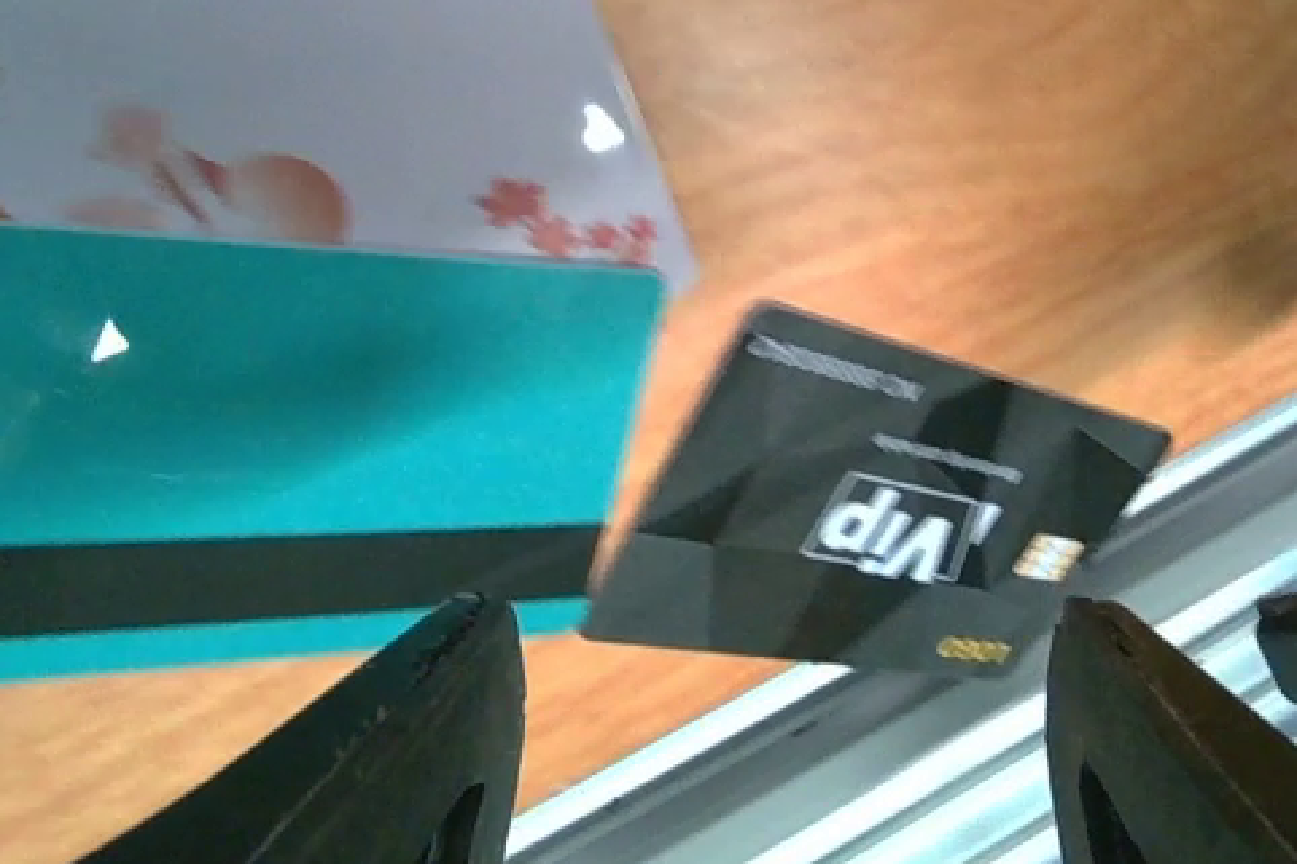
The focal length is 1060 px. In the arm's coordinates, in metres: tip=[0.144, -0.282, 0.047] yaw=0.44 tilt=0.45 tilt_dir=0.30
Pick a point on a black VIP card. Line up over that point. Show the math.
Black VIP card: pixel (867, 504)
Spot straight below the gripper: (644, 416)
Gap right in the picture ≈ 0.031 m
Gap up in the picture ≈ -0.025 m
Picture right, in the arm's axes = (cos(yaw), sin(yaw)) = (cos(0.44), sin(0.44)) = (0.905, 0.426)
Picture up, in the arm's axes = (-sin(yaw), cos(yaw)) = (-0.426, 0.905)
Move = gap right × picture right + gap up × picture up = 0.031 × (0.905, 0.426) + (-0.025) × (-0.426, 0.905) = (0.039, -0.009) m
Goal = tip + move = (0.144, -0.282) + (0.039, -0.009) = (0.183, -0.291) m
Length of the move = √(0.039² + (-0.009)²) = 0.040 m
Lined up to begin with (within 0.02 m)? 0.040 ≥ 0.02, so no
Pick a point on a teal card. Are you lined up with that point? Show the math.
Teal card: pixel (208, 450)
Spot straight below the gripper: (644, 416)
Gap right in the picture ≈ -0.045 m
Gap up in the picture ≈ 0.009 m, after correcting for the viewing angle (in raw pixels, the point is below the landing spot)
Picture right, in the arm's axes = (cos(yaw), sin(yaw)) = (cos(0.44), sin(0.44)) = (0.905, 0.426)
Picture up, in the arm's axes = (-sin(yaw), cos(yaw)) = (-0.426, 0.905)
Move = gap right × picture right + gap up × picture up = -0.045 × (0.905, 0.426) + 0.009 × (-0.426, 0.905) = (-0.045, -0.011) m
Goal = tip + move = (0.144, -0.282) + (-0.045, -0.011) = (0.099, -0.293) m
Length of the move = √((-0.045)² + (-0.011)²) = 0.046 m
Lined up (within 0.02 m)? 0.046 ≥ 0.02, so no
